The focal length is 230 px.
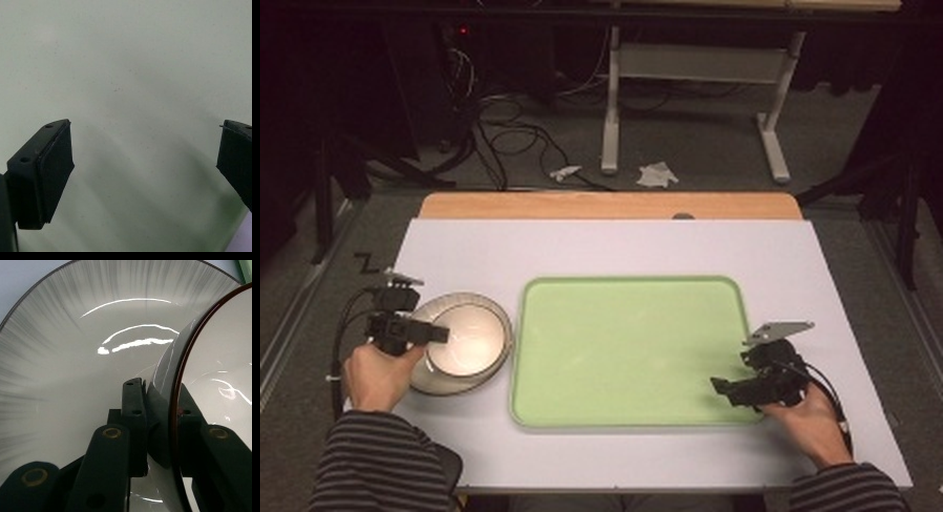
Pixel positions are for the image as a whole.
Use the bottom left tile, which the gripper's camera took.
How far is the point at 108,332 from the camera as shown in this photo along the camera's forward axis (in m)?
0.206

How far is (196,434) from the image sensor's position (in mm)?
77

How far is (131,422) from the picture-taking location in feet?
0.270

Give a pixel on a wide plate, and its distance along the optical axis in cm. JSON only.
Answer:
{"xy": [52, 349], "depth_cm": 19.1}

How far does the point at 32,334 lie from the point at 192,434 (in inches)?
6.13

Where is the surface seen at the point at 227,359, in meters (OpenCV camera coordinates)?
(0.075, -0.020, 0.168)

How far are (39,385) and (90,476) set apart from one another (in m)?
0.143

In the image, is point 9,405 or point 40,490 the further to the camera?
point 9,405

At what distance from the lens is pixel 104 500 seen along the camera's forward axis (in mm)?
52

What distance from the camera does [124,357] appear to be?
0.675ft

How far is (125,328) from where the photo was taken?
21.0 centimetres

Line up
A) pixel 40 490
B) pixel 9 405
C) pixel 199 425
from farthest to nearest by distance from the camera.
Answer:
pixel 9 405
pixel 199 425
pixel 40 490

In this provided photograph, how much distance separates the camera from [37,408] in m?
0.182

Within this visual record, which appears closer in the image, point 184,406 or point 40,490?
point 40,490

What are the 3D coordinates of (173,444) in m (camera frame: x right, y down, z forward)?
(0.016, 0.020, 0.076)

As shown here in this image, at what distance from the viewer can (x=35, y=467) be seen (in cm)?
6.3

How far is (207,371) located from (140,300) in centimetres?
9.5

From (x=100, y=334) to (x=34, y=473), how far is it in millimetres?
158
